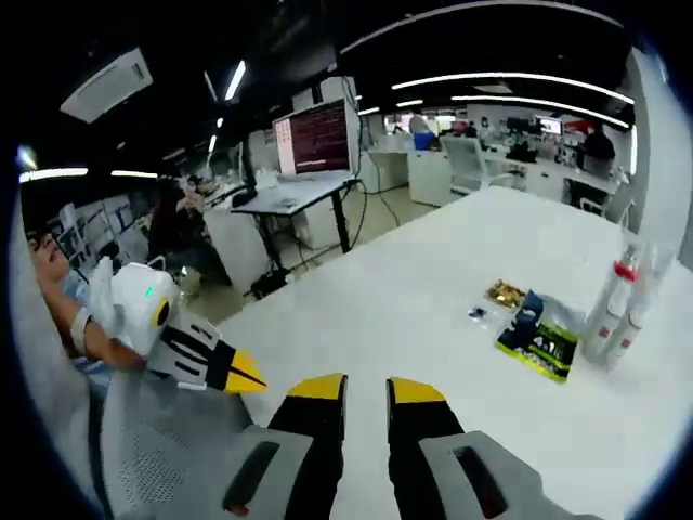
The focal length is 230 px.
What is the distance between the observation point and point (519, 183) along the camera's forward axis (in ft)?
6.269

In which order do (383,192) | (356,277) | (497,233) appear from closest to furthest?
(356,277) → (497,233) → (383,192)

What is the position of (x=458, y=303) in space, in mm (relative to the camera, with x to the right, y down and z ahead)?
(150, 50, 331)

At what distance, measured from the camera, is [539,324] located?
0.250 metres

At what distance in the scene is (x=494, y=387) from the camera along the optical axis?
0.204 metres

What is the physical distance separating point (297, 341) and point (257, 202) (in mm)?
471

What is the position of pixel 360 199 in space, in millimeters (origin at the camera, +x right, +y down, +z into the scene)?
(-21, -1111, 3451)

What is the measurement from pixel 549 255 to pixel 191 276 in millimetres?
2884

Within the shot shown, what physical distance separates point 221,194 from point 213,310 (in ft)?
3.358

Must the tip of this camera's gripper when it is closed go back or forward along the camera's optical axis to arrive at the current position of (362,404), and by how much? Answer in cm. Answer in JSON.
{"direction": "forward", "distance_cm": 9.4}

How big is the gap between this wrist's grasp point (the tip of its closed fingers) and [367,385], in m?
0.139

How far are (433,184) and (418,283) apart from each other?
2.574 meters

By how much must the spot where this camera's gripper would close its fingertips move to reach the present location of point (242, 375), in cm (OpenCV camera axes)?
(-13.3, 5.1, 6.7)

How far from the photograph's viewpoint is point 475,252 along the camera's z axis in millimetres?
443

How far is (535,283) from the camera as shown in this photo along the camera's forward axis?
329 mm

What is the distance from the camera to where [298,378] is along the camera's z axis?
0.261m

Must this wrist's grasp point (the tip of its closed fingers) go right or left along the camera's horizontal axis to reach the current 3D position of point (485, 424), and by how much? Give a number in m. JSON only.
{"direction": "right", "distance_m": 0.116}

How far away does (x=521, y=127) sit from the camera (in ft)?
10.874

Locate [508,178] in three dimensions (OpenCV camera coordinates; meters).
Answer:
(1.273, -0.807, 1.572)

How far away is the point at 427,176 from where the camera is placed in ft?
8.530

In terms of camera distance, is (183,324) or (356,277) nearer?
(183,324)

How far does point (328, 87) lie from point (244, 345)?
489.2cm

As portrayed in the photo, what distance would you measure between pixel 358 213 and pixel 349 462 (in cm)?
288.0

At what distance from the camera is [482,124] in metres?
3.926

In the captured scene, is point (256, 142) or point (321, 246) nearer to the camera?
point (321, 246)

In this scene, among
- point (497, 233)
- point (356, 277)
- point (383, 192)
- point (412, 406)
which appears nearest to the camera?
point (412, 406)
